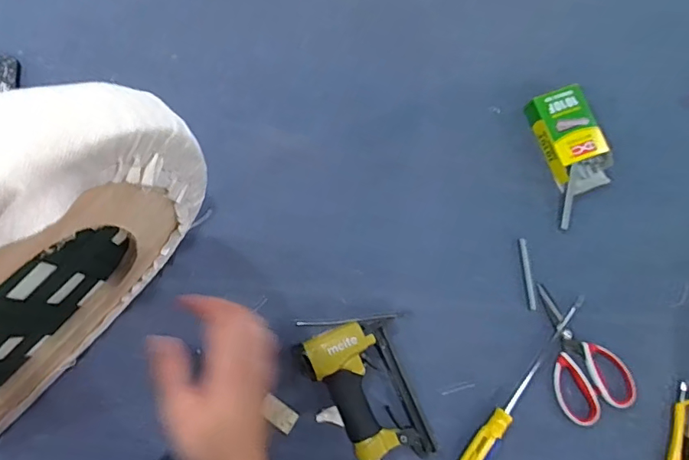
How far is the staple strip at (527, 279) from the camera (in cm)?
69.4
